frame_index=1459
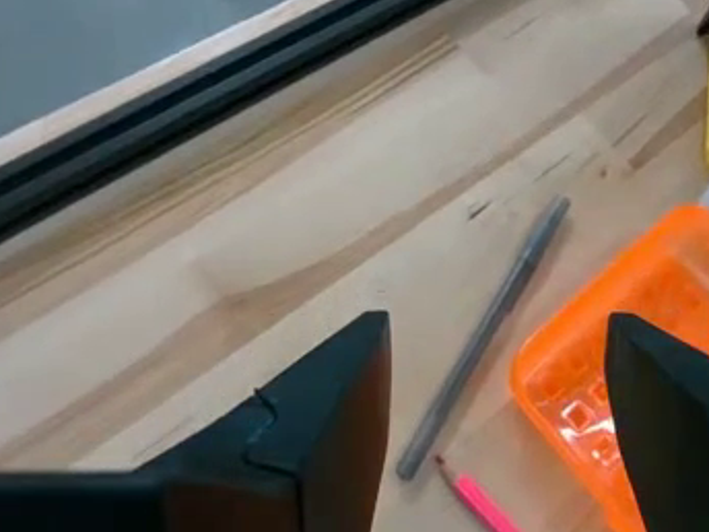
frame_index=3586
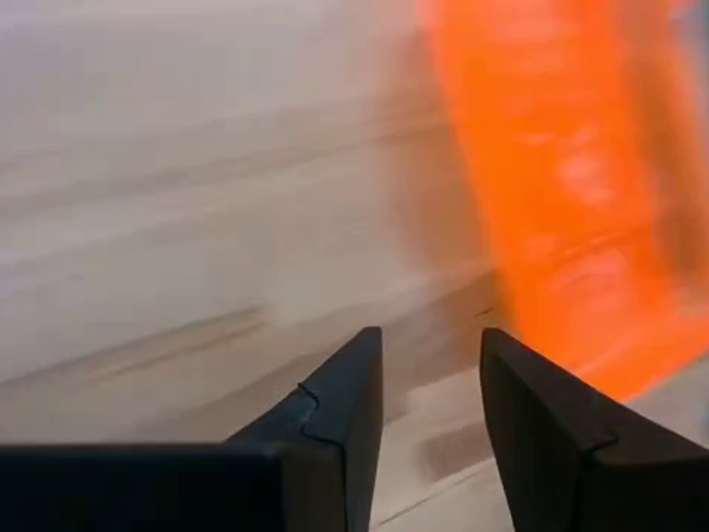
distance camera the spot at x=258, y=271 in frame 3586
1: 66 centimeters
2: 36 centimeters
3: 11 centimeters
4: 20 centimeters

4

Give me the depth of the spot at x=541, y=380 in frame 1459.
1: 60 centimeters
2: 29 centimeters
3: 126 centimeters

2

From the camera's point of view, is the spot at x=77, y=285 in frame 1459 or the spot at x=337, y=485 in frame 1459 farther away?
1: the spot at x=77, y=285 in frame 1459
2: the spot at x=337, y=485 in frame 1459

1

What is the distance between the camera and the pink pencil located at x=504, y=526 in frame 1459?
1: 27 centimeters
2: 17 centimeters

1

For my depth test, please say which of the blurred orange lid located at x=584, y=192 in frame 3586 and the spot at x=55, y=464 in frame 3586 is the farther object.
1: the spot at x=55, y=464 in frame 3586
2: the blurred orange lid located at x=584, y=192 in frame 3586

2

